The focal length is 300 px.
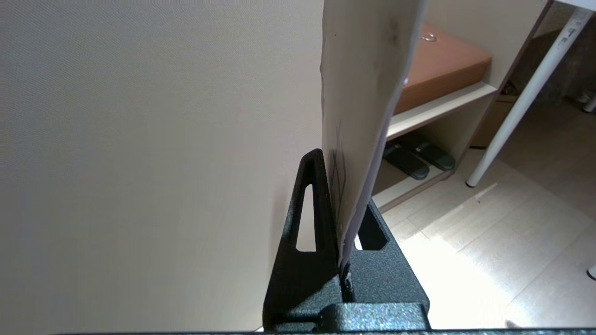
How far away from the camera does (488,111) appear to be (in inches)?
41.18

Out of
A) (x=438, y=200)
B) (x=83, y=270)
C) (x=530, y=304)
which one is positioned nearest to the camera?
(x=83, y=270)

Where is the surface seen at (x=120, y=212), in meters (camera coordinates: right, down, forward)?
(-0.201, 0.041, 0.341)

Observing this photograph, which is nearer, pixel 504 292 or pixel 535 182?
pixel 504 292

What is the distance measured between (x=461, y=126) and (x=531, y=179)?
47.0cm

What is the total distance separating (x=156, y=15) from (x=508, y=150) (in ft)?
5.22

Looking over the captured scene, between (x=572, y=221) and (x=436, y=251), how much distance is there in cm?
60.7

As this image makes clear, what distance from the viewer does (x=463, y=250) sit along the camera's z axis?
1060 millimetres

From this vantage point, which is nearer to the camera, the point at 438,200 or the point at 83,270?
the point at 83,270

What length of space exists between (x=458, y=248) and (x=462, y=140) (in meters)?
0.41

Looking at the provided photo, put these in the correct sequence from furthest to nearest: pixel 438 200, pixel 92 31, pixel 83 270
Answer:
pixel 438 200 → pixel 83 270 → pixel 92 31

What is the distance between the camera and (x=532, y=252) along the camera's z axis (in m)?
1.07

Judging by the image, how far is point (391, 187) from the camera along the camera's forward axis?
1143 mm

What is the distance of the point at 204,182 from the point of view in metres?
0.39

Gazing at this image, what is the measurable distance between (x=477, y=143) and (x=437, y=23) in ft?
1.99

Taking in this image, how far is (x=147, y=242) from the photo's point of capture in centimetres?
39.4

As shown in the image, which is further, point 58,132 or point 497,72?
point 497,72

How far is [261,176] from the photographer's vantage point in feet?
1.46

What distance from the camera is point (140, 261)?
0.41 metres

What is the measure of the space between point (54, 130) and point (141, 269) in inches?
9.33

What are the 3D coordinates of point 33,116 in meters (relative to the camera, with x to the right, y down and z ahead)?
(-0.209, -0.048, 0.237)

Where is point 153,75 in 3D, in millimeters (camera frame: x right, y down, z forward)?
(-130, -90, 269)

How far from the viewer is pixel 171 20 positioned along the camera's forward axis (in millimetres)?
249
